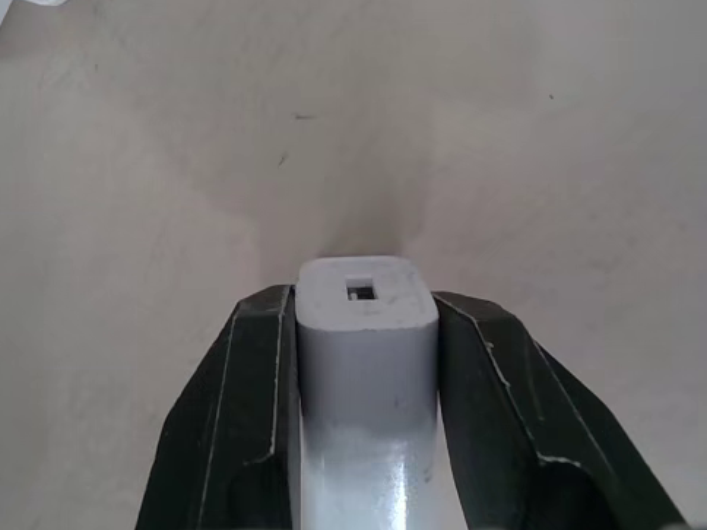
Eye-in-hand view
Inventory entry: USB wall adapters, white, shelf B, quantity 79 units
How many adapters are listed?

79 units

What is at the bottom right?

a dark gripper jaw

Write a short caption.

A dark gripper holds a white, rounded block with a small rectangular slot above a pale surface.

Next: the spot at (522, 29) or the spot at (297, 422), which is closer to the camera? Answer in JSON.

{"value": "spot at (297, 422)"}

What's the 3D distance the spot at (197, 193) to the white charger at pixel (365, 340), in inches? Answer in JSON.

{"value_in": 2.1}

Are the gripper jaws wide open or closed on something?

closed on something

